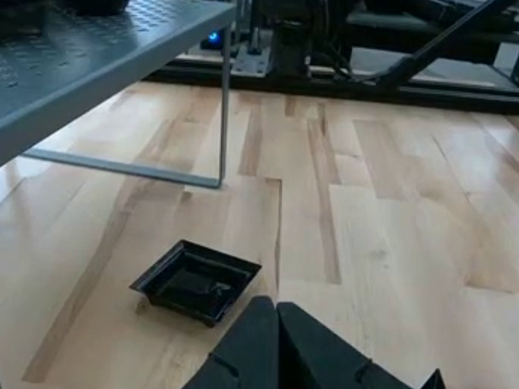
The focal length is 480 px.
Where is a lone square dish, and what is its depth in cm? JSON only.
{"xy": [196, 282], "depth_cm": 32.1}
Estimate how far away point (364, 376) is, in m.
0.070
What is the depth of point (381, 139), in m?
0.606
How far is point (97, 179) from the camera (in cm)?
45.8
